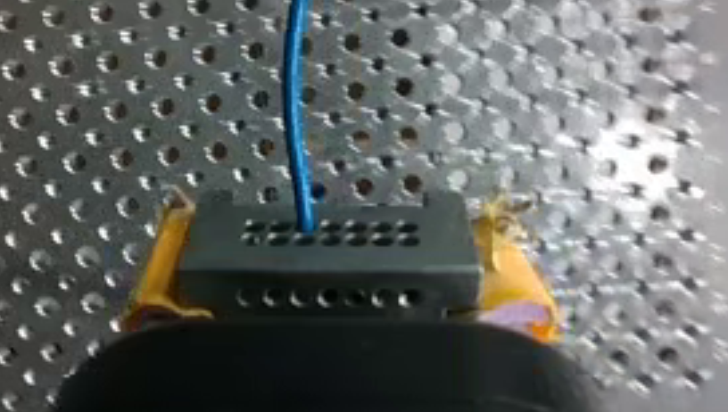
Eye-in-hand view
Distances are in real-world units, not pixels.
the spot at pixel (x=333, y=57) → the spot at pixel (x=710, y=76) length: 0.153 metres.
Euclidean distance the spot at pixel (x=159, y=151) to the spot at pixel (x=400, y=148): 0.101 metres.
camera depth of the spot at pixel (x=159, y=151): 0.332 metres.
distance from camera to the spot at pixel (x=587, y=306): 0.343 metres.
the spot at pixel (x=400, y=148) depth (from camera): 0.333 metres.
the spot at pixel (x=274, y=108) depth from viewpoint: 0.331 metres.
